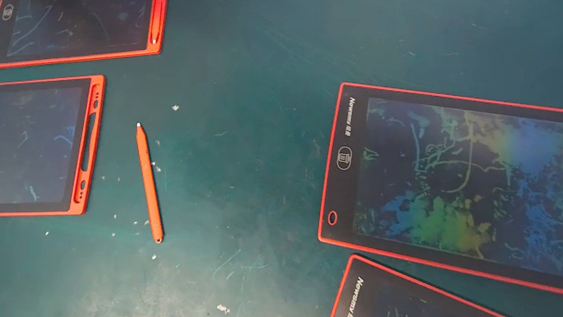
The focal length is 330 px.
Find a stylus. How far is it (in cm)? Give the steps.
Position in the image: (142, 138)
Opposite edges: (139, 122), (159, 242)
Span in the image = sqrt((159 - 139)^2 + (242 - 122)^2) = 122 px
True span ≈ 12.0 cm
Depth = focal length * true span / span in the image = 330 * 12.0 / 122 = 32.5 cm
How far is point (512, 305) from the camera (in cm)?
26.4
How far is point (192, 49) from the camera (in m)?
0.373
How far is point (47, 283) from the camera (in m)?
0.319
